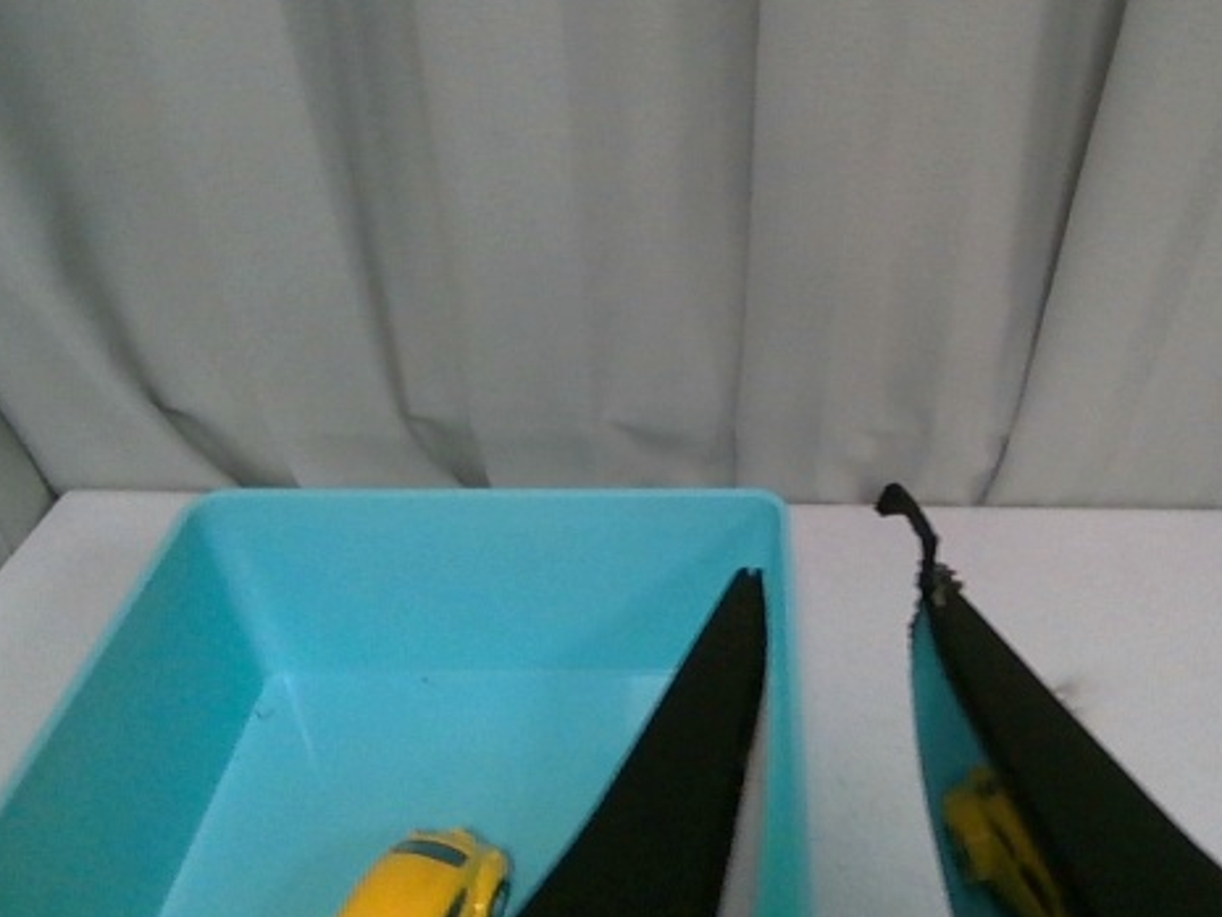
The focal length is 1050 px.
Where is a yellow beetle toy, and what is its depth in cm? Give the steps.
Location: (416, 905)
Opposite edges: (348, 898), (505, 898)
Apparent span = 505 - 348 = 157 px
Actual span ~ 5.5 cm
Depth = focal length * actual span / apparent span = 1050 * 5.5 / 157 = 36.8 cm
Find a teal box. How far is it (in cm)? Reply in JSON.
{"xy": [282, 579], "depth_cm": 44.0}
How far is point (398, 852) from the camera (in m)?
0.364
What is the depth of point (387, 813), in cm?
41.5
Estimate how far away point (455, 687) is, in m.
0.464
